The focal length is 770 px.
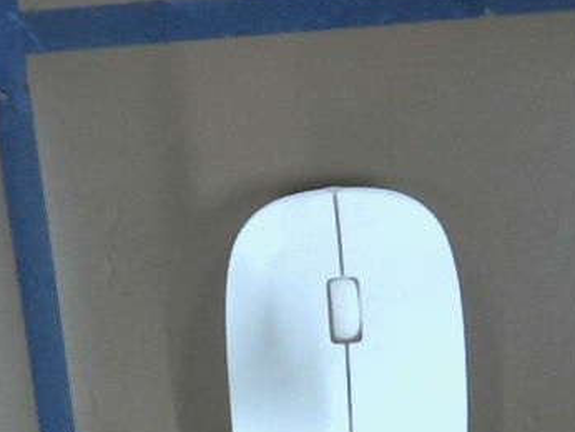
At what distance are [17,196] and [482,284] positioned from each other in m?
0.121

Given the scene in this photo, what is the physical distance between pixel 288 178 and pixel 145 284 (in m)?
0.046

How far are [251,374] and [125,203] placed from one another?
0.054 metres

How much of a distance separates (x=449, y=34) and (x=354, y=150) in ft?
0.114

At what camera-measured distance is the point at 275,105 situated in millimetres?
189

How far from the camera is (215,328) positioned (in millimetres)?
201

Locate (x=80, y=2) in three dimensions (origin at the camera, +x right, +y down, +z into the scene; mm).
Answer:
(-49, -50, 182)

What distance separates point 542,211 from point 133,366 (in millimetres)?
113

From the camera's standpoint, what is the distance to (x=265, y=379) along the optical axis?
0.181 meters

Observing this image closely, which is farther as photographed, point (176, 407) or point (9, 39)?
point (176, 407)

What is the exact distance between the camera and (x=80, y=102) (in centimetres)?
18.7

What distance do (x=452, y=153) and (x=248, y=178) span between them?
51 mm

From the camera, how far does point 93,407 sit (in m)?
0.204

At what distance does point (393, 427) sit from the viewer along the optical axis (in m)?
0.184

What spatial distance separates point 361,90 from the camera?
0.189 metres

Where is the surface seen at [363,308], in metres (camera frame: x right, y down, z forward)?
(0.018, 0.022, 0.180)

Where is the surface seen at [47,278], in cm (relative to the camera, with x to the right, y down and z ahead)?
(-6.3, 1.6, 19.6)

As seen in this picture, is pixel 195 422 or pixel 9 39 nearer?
pixel 9 39

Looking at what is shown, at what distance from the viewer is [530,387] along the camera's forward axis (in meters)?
0.207

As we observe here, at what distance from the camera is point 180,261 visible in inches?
7.73
